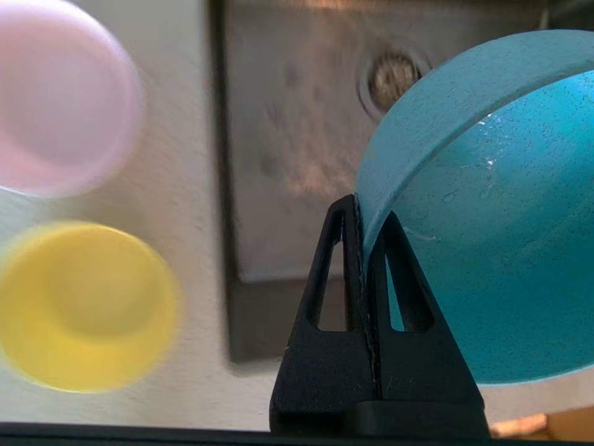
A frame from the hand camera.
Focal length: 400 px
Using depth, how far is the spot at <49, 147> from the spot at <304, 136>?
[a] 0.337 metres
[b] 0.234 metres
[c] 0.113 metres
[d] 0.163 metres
a
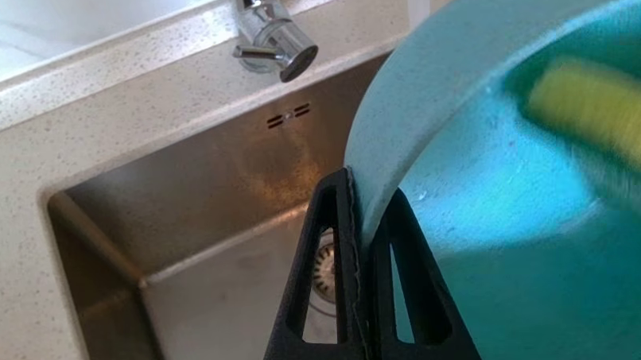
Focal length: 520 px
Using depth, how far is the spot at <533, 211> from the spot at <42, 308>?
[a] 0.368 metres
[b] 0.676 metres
a
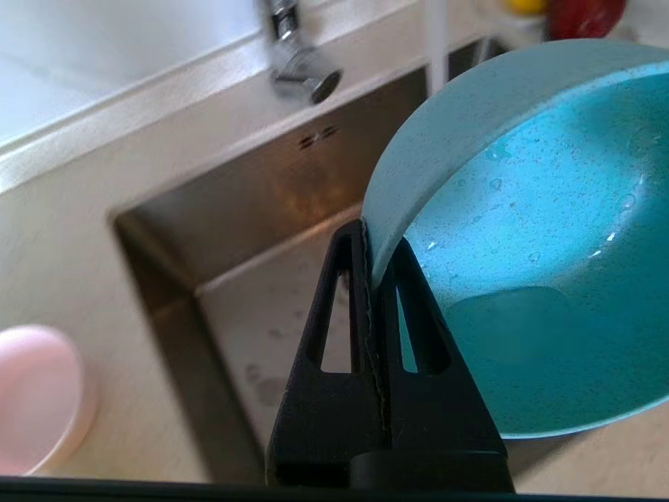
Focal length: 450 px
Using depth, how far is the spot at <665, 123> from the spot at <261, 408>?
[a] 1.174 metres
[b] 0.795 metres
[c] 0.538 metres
c
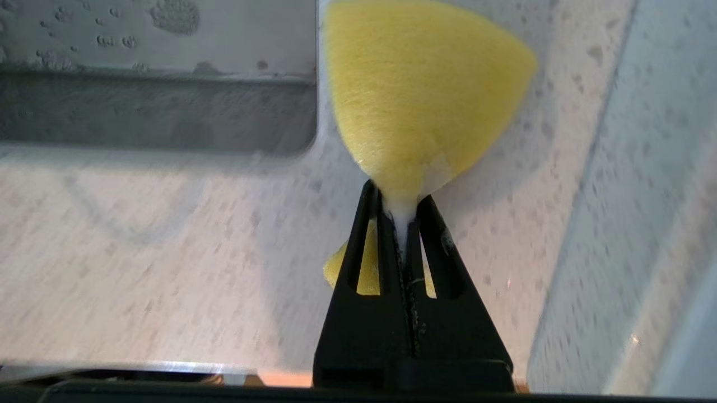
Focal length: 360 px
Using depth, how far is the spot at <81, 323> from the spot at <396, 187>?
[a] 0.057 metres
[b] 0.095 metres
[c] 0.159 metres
c
